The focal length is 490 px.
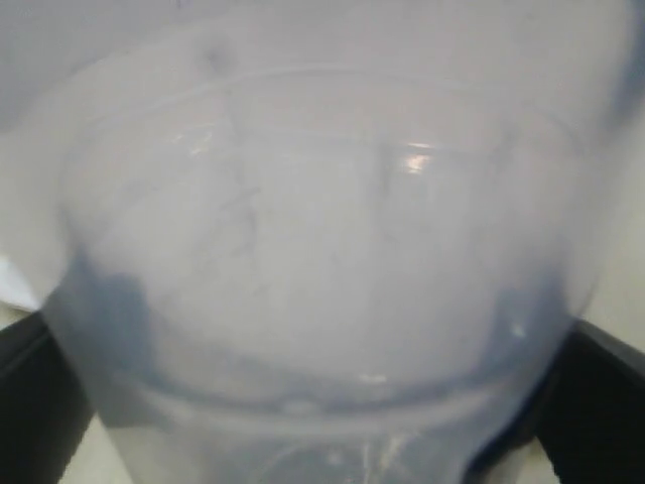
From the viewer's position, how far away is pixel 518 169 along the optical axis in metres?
0.28

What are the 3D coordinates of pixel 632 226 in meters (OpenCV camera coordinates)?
(0.153, 0.003, 0.247)

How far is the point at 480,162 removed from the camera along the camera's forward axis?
0.28m

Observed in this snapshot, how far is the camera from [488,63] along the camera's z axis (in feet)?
1.08

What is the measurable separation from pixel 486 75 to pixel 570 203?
10.9 cm

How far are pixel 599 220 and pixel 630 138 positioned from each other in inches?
3.23

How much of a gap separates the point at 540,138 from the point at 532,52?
0.08 m

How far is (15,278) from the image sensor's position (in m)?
0.23

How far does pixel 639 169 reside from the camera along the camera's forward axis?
280mm

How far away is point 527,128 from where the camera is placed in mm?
301

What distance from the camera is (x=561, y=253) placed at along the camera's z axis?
0.23 m

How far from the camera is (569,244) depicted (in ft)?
0.78

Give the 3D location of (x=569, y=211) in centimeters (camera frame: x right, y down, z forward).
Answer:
(12.7, -0.4, 25.5)

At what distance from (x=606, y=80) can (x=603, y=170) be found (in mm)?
84

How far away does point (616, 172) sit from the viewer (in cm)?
27.8

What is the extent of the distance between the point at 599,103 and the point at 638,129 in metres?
0.03

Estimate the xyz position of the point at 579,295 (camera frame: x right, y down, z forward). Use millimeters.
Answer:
(109, 32, 210)

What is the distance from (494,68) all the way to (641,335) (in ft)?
0.65
